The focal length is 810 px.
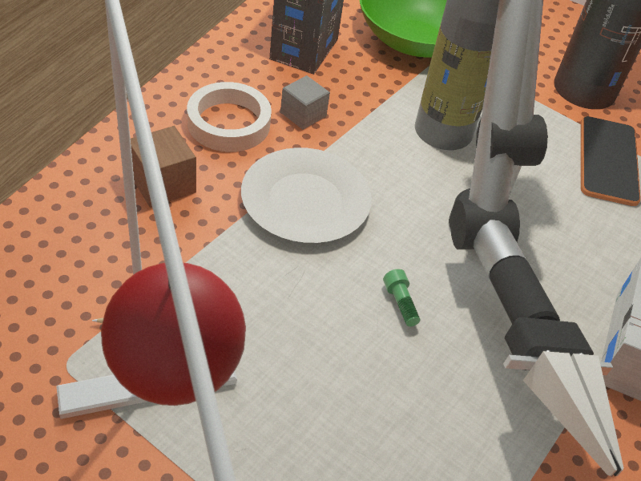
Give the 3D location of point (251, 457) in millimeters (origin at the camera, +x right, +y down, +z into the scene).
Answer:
(-62, 192, 723)

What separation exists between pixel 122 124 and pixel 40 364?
344 mm

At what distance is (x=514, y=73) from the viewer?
0.796 meters

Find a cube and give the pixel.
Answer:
[304,102]

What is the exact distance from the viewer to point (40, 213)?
34.63 inches

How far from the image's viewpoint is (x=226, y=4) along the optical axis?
2757 mm

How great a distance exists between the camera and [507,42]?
0.793 meters

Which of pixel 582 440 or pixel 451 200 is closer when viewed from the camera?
pixel 582 440

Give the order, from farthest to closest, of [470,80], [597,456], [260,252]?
[470,80]
[260,252]
[597,456]

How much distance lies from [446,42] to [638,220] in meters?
0.315

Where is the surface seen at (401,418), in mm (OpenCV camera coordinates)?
(76, 167, 765)

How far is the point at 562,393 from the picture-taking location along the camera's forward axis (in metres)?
0.665

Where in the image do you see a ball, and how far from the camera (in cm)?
(156,337), 34.9 cm

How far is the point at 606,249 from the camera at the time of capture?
0.936m

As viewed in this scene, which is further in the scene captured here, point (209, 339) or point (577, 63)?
point (577, 63)

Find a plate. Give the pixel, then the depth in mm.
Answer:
[306,195], 934 mm

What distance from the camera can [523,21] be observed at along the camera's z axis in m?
0.787

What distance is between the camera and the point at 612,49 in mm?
1032

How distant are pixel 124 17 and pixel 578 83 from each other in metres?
1.915

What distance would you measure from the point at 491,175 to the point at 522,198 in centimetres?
17.5
